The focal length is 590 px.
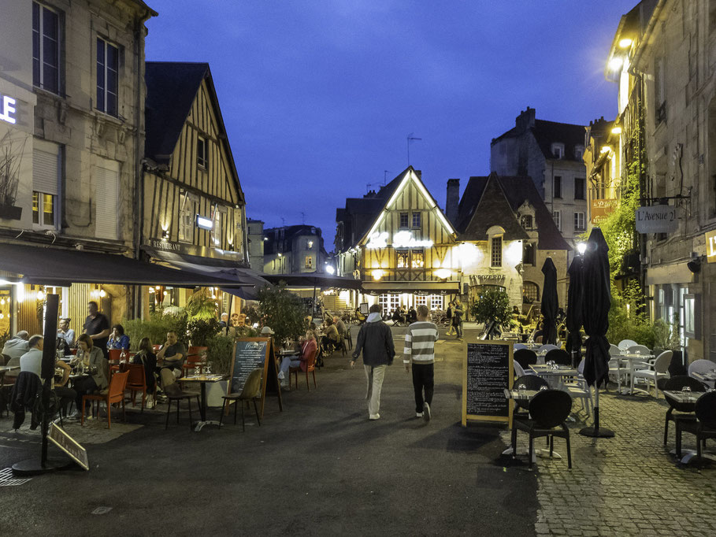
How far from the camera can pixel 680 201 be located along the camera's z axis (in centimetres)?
1204

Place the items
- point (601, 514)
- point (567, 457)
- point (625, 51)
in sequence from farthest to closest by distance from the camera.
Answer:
1. point (625, 51)
2. point (567, 457)
3. point (601, 514)

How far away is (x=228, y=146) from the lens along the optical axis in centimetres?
2189

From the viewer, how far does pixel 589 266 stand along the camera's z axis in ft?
26.7

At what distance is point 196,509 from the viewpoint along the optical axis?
4.96 meters

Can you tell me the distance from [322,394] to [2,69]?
8.14m

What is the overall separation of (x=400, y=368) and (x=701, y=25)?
9359mm

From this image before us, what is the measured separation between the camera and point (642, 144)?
51.6ft

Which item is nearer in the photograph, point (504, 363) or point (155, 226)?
point (504, 363)

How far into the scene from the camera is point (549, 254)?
3688cm

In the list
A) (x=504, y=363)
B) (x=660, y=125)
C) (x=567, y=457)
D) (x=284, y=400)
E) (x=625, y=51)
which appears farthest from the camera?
(x=625, y=51)

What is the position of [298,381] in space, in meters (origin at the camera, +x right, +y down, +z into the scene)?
(-1.26, 2.39, 12.49)

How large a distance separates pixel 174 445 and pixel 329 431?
196 centimetres

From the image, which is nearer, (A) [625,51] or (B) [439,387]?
(B) [439,387]

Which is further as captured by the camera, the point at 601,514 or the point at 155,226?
the point at 155,226

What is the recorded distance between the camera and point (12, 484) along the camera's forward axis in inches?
221

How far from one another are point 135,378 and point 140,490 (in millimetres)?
3708

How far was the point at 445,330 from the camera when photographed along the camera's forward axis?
28269 mm

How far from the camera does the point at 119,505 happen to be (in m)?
5.05

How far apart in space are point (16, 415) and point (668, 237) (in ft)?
42.9

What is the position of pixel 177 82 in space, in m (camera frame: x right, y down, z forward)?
(-5.80, -5.99, 19.03)

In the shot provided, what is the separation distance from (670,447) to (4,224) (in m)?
11.5

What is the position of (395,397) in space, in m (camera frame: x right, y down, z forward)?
(0.64, 2.24, 10.30)
